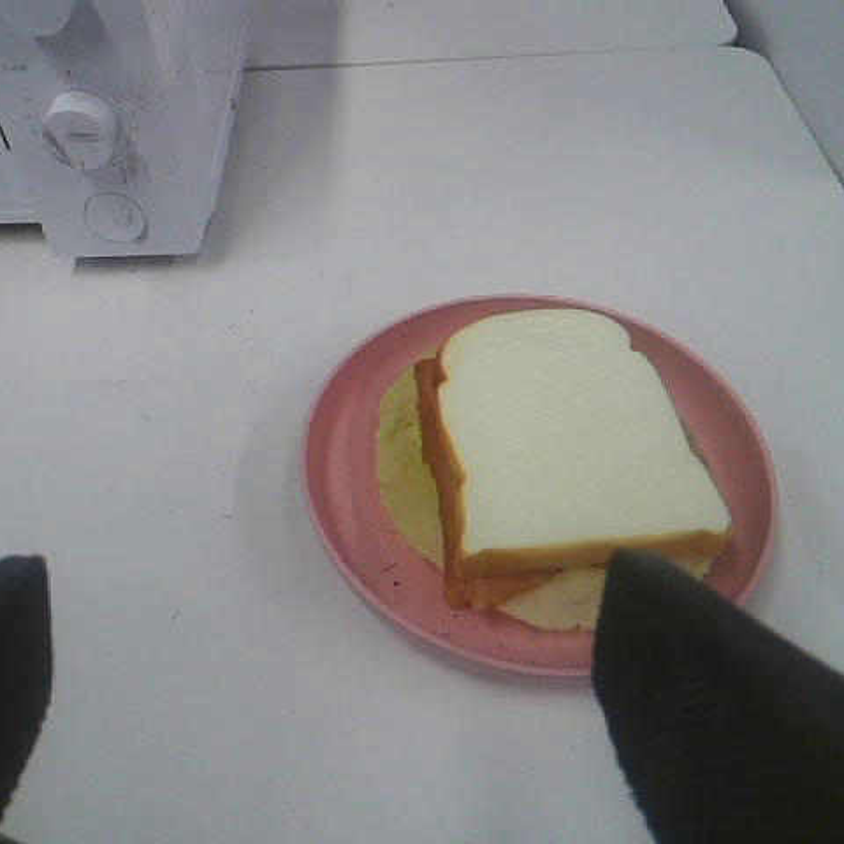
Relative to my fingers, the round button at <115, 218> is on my left.
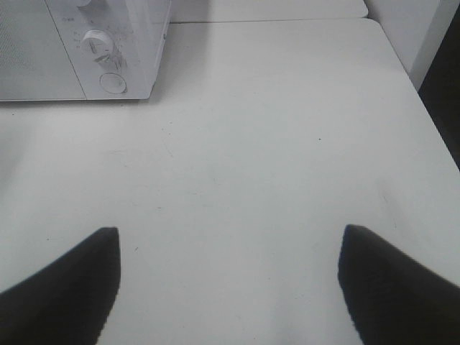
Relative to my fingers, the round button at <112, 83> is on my left.
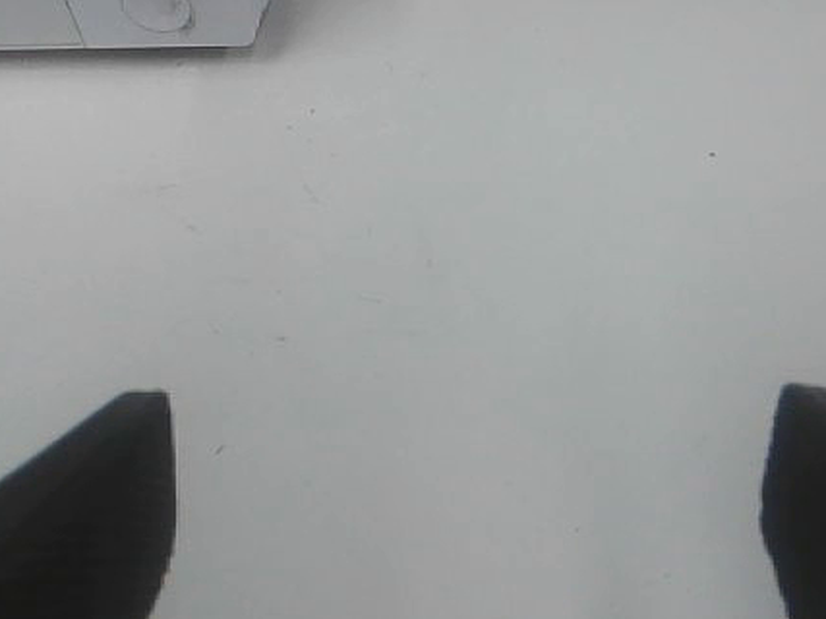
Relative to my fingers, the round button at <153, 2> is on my left.
